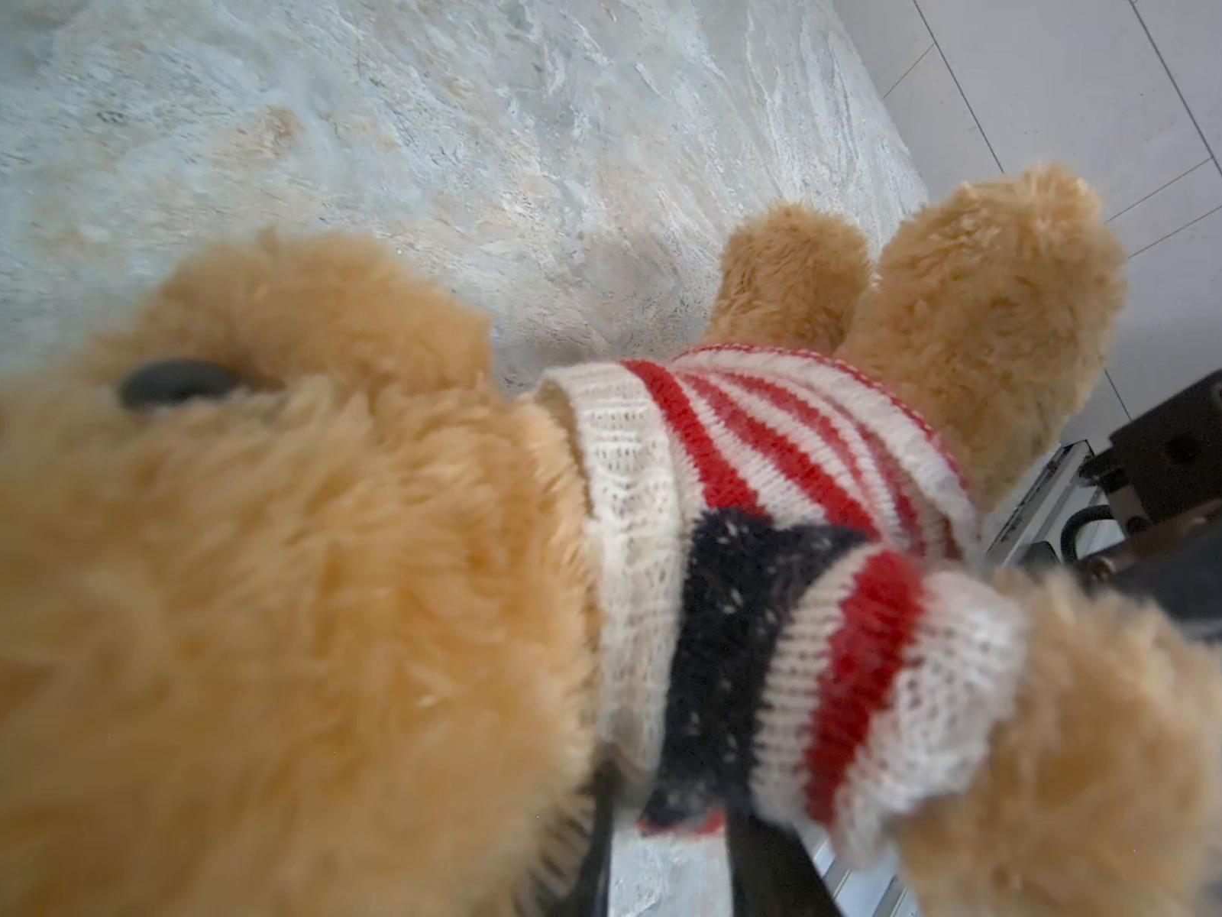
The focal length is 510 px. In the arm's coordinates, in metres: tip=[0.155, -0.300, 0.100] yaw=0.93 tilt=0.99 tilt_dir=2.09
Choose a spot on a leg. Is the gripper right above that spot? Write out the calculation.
Leg: at (981, 326)
Spot straight below the gripper: (664, 783)
Gap right in the picture ≈ 0.064 m
Gap up in the picture ≈ 0.091 m
Picture right, in the arm's axes = (cos(yaw), sin(yaw)) = (cos(0.93), sin(0.93)) = (0.598, 0.802)
Picture up, in the arm's axes = (-sin(yaw), cos(yaw)) = (-0.802, 0.598)
Move = gap right * picture right + gap up * picture up = 0.064 * (0.598, 0.802) + 0.091 * (-0.802, 0.598) = (-0.035, 0.106) m
Target = tip + move = (0.155, -0.300) + (-0.035, 0.106) = (0.120, -0.194) m
Distance to move = sqrt((-0.035)^2 + 0.106^2) = 0.112 m
Lined up (within 0.02 m)? 0.112 >= 0.02, so no
